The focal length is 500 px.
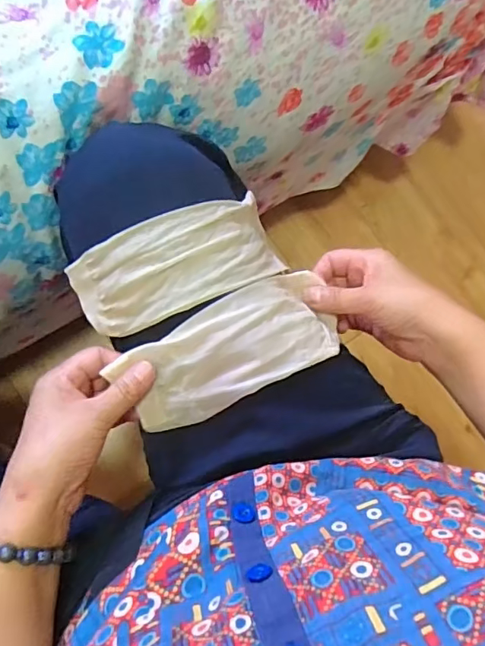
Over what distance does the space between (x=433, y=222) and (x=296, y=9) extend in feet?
1.91

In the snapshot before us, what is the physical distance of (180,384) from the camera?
36.2cm

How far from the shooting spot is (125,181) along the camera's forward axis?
1.253 feet

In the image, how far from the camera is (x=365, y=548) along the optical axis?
0.24 meters

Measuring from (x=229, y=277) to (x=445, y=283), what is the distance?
654 millimetres

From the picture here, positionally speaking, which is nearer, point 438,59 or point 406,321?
point 406,321

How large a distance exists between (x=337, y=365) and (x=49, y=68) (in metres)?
0.32

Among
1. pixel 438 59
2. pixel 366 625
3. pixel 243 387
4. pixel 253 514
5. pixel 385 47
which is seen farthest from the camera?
pixel 438 59

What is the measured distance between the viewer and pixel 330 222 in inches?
35.00

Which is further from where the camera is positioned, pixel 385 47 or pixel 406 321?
pixel 385 47

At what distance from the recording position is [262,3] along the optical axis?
16.78 inches

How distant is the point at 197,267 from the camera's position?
35.2 centimetres

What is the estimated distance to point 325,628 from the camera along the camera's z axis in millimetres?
208

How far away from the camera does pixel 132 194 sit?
0.39m

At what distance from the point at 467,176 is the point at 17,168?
83.4cm

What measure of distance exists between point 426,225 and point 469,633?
82.7cm

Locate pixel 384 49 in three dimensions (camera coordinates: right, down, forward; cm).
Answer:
(14.4, -27.8, 51.1)

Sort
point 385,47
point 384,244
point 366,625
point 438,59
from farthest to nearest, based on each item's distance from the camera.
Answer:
point 384,244 > point 438,59 > point 385,47 > point 366,625

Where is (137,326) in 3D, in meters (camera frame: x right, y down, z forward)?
(-0.076, 0.002, 0.363)

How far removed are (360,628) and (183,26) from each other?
42.9 cm

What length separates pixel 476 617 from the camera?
197mm

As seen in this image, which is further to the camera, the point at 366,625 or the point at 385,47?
the point at 385,47

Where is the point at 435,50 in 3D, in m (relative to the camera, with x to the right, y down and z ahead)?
(0.213, -0.301, 0.556)
